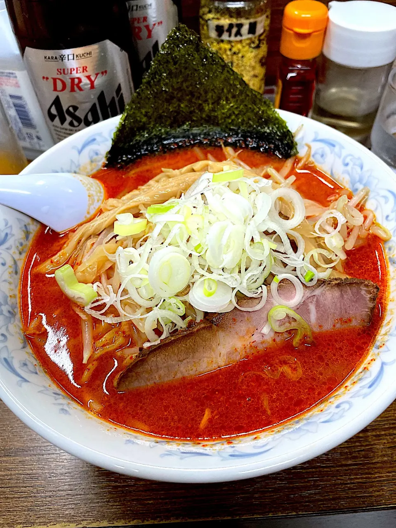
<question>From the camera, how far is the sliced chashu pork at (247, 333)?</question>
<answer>24.0 cm</answer>
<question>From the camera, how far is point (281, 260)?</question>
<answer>24.7 cm</answer>
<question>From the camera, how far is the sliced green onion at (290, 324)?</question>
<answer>24.0 cm</answer>
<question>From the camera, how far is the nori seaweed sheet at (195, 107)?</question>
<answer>32.2 cm</answer>
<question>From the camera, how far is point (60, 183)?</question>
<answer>28.4 cm</answer>
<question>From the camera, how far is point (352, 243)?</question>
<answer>26.8 cm</answer>
